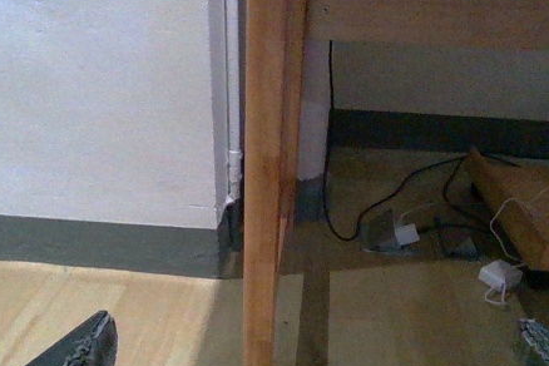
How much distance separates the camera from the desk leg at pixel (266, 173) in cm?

about 50.0cm

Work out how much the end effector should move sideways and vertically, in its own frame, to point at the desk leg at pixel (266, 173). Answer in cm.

left: 1.1cm / down: 13.3cm

